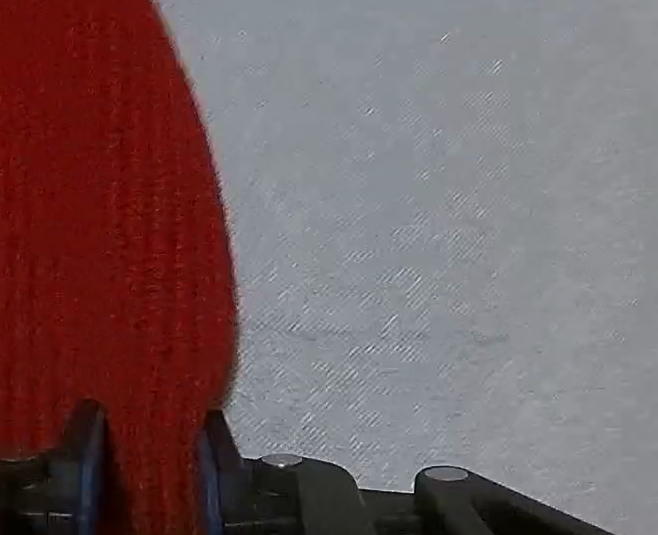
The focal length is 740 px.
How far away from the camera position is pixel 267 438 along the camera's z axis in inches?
7.23

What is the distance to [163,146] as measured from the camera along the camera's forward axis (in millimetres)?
170

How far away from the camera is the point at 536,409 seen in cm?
20.3

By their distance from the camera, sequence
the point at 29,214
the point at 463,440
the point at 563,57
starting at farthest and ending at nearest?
the point at 563,57 → the point at 463,440 → the point at 29,214

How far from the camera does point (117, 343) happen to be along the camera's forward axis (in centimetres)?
15.0

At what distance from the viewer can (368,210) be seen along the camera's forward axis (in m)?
0.209

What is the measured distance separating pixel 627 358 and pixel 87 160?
0.164 metres

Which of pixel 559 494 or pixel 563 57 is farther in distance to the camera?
pixel 563 57

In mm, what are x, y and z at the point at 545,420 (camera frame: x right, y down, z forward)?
(62, 42, 202)

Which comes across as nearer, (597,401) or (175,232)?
(175,232)

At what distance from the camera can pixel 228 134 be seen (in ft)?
0.678

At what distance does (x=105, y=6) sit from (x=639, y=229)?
0.176m

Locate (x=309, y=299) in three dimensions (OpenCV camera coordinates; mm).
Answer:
(-5, 8, 197)

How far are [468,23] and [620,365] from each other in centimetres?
12.0

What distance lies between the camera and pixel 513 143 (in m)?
0.228

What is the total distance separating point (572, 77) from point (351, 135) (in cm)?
8.8

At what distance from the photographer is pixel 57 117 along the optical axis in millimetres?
164

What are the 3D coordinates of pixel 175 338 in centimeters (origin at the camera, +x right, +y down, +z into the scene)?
(-3.2, 1.5, 15.4)

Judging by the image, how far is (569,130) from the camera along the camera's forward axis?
235mm

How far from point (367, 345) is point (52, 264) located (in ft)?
0.279

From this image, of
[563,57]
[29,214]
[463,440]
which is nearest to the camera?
[29,214]

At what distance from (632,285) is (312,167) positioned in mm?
107

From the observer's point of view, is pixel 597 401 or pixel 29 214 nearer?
pixel 29 214
